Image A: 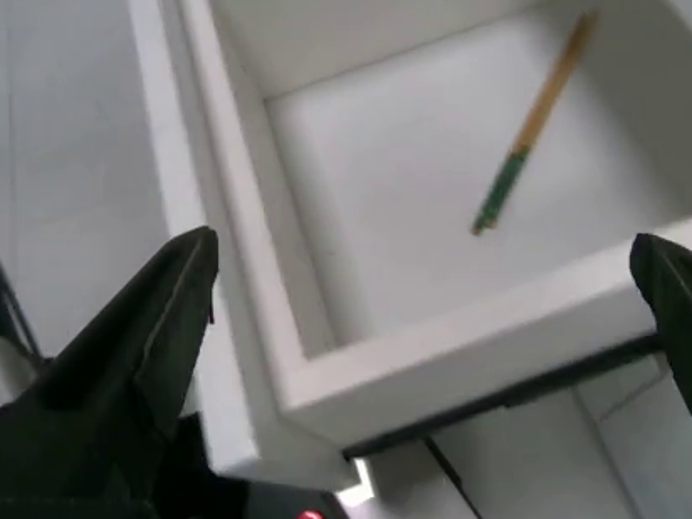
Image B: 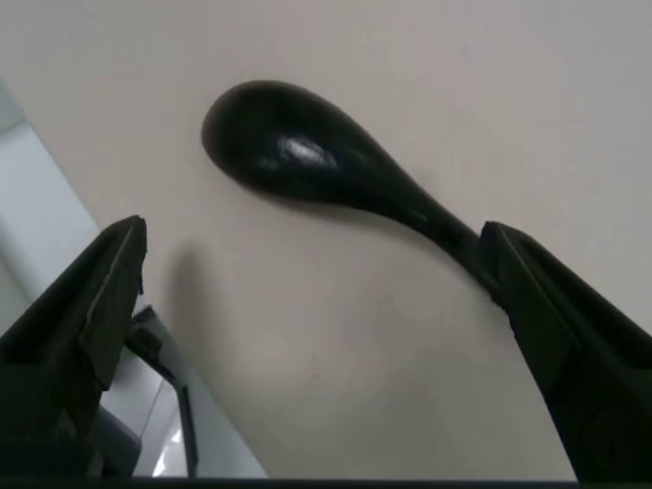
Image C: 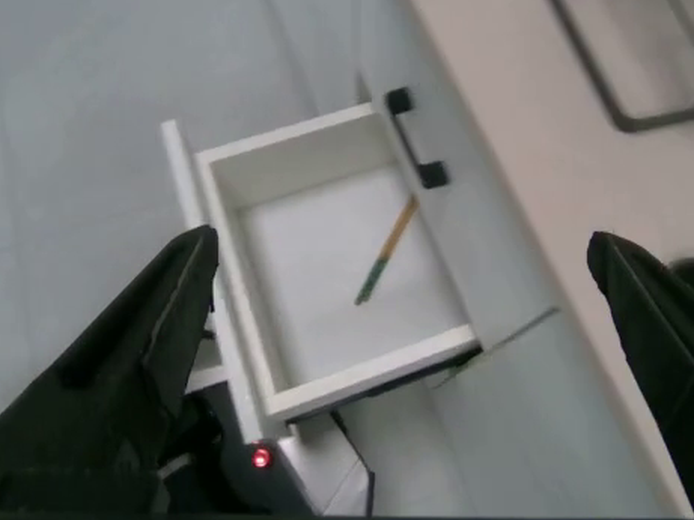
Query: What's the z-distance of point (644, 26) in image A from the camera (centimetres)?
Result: 44.5 cm.
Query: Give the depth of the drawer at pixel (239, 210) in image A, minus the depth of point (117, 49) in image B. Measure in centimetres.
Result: 11.7 cm.
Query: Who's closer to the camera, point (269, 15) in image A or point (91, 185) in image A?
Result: Point (269, 15) in image A.
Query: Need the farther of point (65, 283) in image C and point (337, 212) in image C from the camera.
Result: Point (65, 283) in image C.
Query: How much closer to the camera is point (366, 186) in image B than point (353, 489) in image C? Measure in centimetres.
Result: 58.2 cm.
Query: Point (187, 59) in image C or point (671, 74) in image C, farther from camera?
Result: Point (187, 59) in image C.
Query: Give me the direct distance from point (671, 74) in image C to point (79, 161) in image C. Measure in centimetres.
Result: 126.5 cm.
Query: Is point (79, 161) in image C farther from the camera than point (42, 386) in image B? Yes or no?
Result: Yes.
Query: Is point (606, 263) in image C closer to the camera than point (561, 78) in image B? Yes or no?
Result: Yes.
